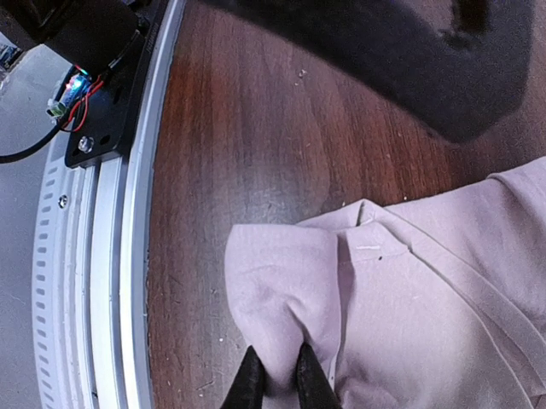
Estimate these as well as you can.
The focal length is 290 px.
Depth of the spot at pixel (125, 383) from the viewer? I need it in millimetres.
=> 130
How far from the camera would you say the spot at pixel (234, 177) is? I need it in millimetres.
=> 137
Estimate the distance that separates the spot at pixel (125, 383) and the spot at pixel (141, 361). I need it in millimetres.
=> 22
